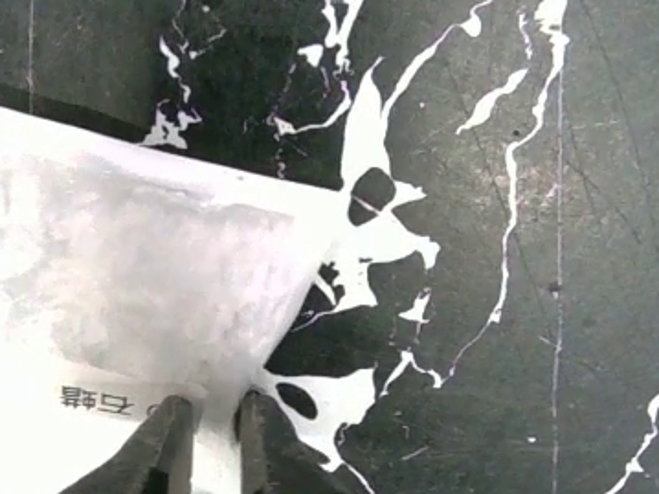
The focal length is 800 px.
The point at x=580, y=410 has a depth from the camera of 14.7 cm.
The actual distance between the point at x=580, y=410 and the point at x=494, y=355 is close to 2.0 cm.
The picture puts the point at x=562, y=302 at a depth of 13.6 cm.
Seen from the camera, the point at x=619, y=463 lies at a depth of 15.2 cm.
